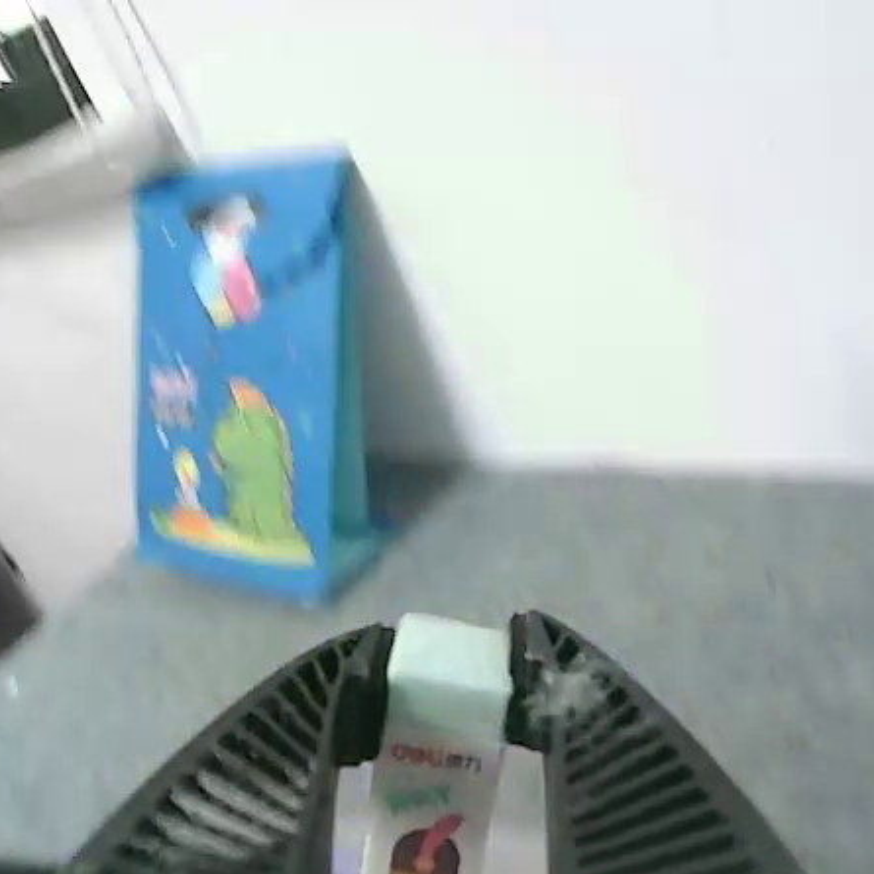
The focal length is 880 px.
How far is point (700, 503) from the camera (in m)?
0.503
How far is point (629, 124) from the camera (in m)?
0.429
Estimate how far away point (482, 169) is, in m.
0.482
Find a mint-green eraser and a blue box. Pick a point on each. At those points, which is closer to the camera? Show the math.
Mint-green eraser: pixel (442, 692), depth ≈ 11.5 cm
Blue box: pixel (256, 374), depth ≈ 55.8 cm
Depths: 11.5 < 55.8
Closer to the camera: mint-green eraser
